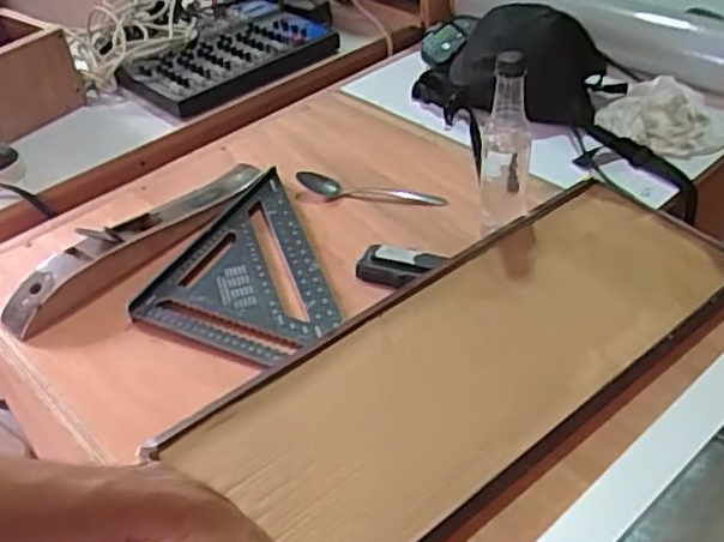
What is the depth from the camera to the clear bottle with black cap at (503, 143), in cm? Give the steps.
Edges: (512, 51), (499, 229)
True span parallel to the image plane ≈ 20.1 cm
Span in pixels = sqrt((512 - 499)^2 + (229 - 51)^2) = 178 px
Focal length ≈ 750 px
Distance from the camera = focal length * true span / span in pixels = 750 * 20.1 / 178 = 84.7 cm
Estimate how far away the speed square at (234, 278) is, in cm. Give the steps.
Edges: (132, 318), (279, 175)
True span parallel to the image plane ≈ 23.8 cm
Span in pixels = sqrt((279 - 132)^2 + (318 - 175)^2) = 205 px
Distance from the camera = focal length * true span / span in pixels = 750 * 23.8 / 205 = 87.1 cm
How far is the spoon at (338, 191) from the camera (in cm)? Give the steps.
Edges: (295, 176), (445, 205)
True span parallel to the image plane ≈ 19.8 cm
Span in pixels = sqrt((445 - 295)^2 + (205 - 176)^2) = 153 px
Distance from the camera = focal length * true span / span in pixels = 750 * 19.8 / 153 = 97.1 cm
